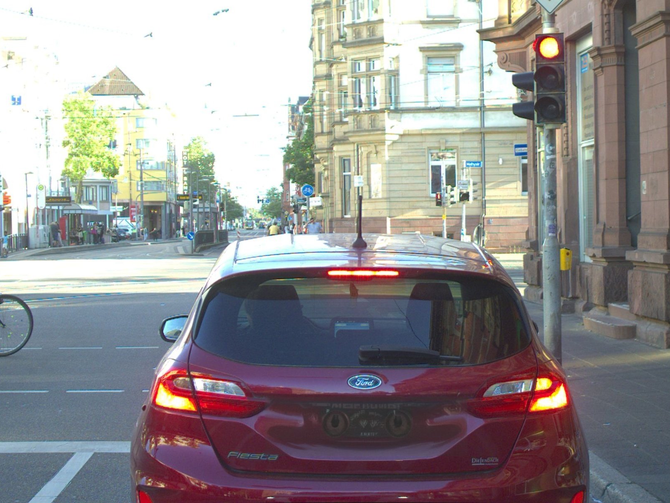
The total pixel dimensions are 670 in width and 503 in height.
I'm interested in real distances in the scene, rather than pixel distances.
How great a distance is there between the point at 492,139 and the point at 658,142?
47.4m

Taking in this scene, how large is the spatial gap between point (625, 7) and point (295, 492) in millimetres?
14089

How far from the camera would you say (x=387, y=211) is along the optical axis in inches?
2519

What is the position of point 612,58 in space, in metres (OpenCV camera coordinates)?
(3.49, -2.41, 18.00)

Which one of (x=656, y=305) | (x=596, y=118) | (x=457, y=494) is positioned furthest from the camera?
(x=596, y=118)

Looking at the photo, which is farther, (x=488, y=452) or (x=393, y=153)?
(x=393, y=153)

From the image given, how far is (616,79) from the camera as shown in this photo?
18048 mm

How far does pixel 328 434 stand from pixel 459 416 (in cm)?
45

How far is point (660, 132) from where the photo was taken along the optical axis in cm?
1591

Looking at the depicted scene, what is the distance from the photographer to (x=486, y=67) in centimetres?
6302

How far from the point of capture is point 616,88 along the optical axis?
59.5 feet

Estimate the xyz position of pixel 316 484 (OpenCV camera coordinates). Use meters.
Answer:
(-0.06, 0.78, 4.86)

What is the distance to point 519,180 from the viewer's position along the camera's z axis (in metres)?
62.9

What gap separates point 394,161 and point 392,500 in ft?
194

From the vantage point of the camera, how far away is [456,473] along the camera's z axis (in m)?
4.87

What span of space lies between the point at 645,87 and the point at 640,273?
2.31 m

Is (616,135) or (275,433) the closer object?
(275,433)

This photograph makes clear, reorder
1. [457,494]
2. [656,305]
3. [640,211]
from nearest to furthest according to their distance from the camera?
[457,494] < [656,305] < [640,211]

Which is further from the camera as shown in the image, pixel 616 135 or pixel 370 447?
pixel 616 135

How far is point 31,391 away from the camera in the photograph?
1303 centimetres

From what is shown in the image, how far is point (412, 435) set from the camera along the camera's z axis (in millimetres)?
4836

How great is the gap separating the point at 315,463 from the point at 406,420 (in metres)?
0.34

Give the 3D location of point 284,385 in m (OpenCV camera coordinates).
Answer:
(-0.17, 0.45, 4.86)
